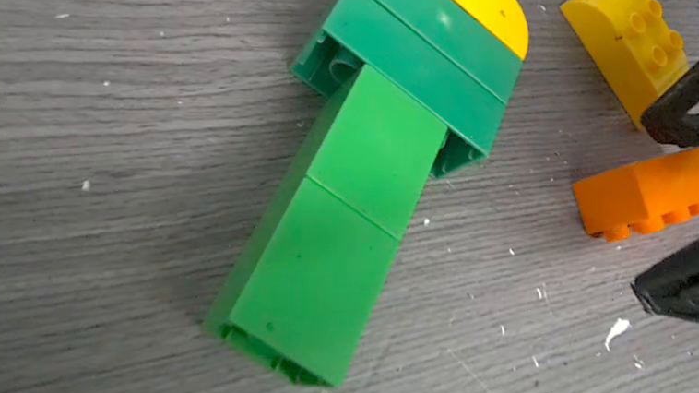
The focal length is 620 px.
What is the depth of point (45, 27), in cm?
17.3
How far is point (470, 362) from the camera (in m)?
0.20
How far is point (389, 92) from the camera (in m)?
0.18
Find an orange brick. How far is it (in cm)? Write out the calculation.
Location: (653, 195)
Endpoints: (652, 158), (672, 223)
Apparent span = √((672 - 652)² + (223 - 158)²) = 68 px
Real span ≈ 2.4 cm
Distance from the camera = focal length · real span / apparent span = 620 · 2.4 / 68 = 21.9 cm
